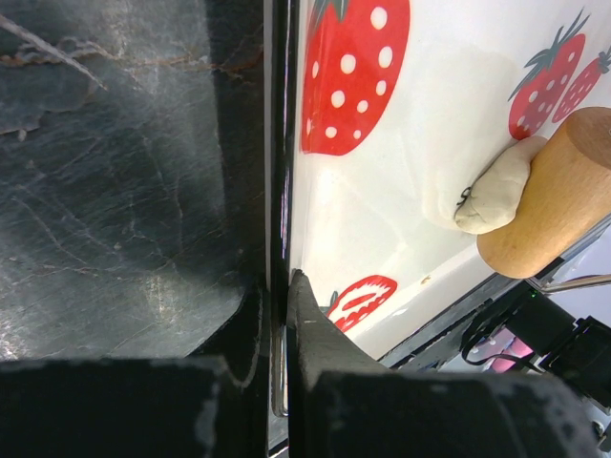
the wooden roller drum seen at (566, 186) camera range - 19 cm
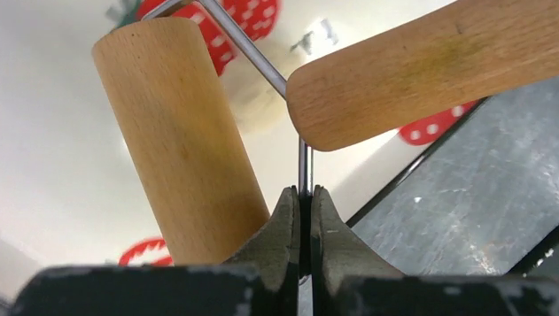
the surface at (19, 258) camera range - 22 cm
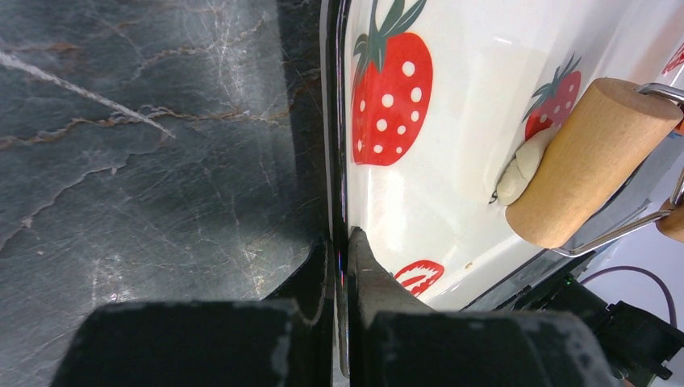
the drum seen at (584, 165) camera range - 18 cm
